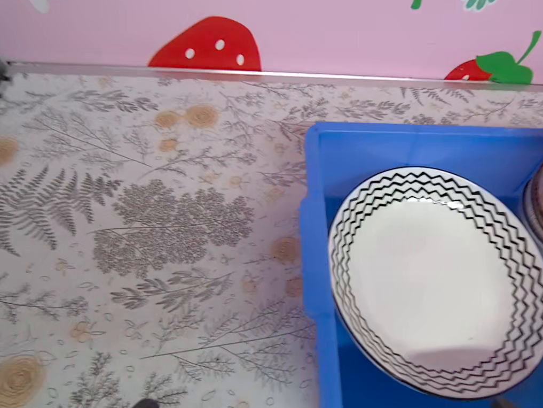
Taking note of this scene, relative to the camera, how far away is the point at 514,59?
1.672ft

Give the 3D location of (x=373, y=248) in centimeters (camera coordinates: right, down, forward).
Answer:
(10.1, 4.2, 34.0)

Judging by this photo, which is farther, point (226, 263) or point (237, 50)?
point (237, 50)

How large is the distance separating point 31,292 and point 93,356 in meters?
0.086

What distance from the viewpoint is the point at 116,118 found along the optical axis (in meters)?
0.472

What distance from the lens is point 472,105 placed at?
1.598ft

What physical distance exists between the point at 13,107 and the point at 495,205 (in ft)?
1.831

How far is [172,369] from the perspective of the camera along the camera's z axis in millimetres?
318

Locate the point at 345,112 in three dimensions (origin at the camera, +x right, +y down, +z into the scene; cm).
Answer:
(10.2, -11.5, 47.8)

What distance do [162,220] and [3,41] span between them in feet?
1.099

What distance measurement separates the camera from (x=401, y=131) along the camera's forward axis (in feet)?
1.065

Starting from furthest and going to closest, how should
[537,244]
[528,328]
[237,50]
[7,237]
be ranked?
[237,50]
[7,237]
[537,244]
[528,328]

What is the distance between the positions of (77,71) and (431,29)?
0.481 m

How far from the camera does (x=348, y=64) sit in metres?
0.530

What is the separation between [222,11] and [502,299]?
45.5cm

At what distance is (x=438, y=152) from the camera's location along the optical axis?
0.341 meters

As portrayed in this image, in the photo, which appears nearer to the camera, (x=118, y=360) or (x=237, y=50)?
(x=118, y=360)

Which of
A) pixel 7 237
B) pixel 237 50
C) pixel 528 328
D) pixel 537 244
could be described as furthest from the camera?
pixel 237 50

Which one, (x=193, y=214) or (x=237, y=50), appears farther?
(x=237, y=50)

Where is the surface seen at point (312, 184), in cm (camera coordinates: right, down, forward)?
(3.5, -1.4, 29.5)

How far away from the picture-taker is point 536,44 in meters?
0.490

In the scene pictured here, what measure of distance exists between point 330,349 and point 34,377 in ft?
0.819

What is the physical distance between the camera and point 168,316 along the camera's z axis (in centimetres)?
34.1
